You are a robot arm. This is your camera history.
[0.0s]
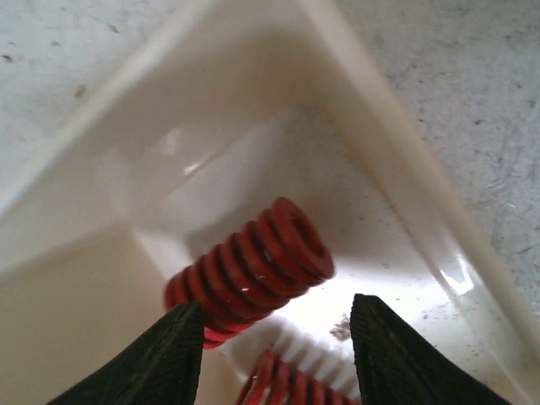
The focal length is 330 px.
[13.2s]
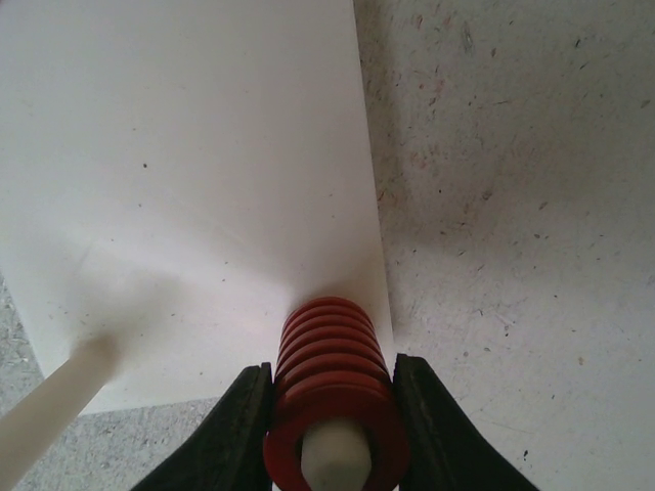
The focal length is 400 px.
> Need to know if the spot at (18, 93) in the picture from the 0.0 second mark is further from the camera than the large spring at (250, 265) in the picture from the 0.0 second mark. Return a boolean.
true
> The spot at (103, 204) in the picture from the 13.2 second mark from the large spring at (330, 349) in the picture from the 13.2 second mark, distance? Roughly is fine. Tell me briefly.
Straight line: 8 cm.
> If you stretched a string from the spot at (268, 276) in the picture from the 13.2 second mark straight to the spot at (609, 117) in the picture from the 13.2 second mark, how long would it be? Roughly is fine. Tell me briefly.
12 cm
